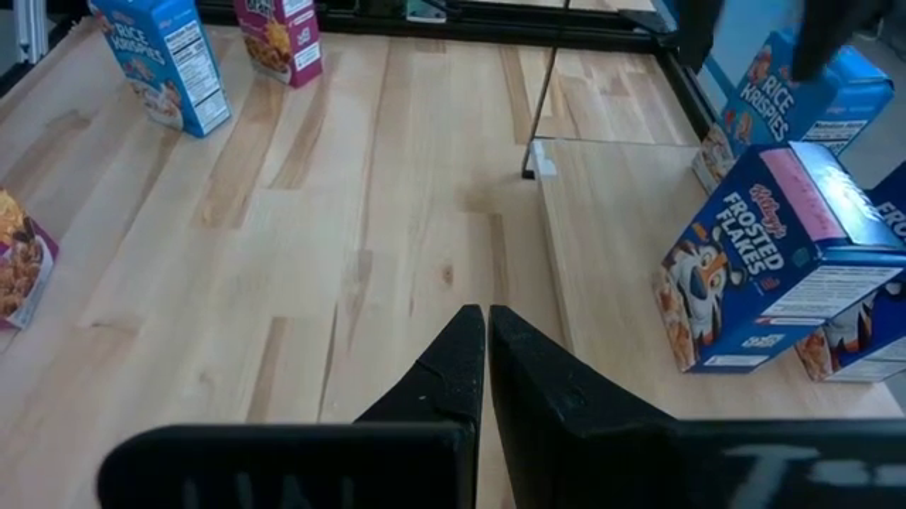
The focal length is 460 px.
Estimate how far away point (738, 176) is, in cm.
23.5
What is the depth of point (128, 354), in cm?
30.5
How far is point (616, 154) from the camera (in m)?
0.40
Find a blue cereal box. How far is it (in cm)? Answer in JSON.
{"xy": [787, 248], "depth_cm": 20.0}
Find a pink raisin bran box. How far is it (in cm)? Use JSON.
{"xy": [278, 21], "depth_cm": 44.6}
